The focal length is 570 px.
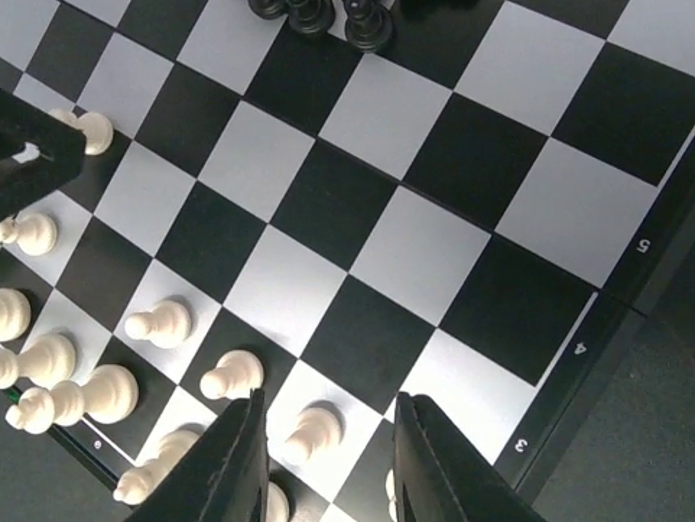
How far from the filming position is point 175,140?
19.5 centimetres

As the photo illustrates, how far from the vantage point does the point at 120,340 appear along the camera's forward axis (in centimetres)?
19.7

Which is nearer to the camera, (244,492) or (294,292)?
(244,492)

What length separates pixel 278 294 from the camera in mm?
183

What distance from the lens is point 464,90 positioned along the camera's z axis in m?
0.171

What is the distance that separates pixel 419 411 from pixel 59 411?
0.125 metres

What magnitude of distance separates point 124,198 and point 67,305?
0.045 metres

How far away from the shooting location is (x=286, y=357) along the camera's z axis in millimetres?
181

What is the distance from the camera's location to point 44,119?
0.152 m

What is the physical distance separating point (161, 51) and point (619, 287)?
17.0 cm

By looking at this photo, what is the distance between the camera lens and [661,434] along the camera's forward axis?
0.167 metres

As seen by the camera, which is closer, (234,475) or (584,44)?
(234,475)

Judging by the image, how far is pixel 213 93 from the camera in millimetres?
192

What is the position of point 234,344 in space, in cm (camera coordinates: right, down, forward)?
(-3.7, 2.7, 18.6)

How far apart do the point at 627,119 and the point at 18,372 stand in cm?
20.1

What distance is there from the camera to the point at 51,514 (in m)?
0.219

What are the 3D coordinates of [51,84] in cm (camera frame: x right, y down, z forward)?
(-11.6, -6.9, 21.1)

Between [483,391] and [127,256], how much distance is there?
127 millimetres

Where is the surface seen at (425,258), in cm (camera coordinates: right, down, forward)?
(2.3, -0.1, 17.2)

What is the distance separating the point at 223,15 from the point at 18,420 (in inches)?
5.71
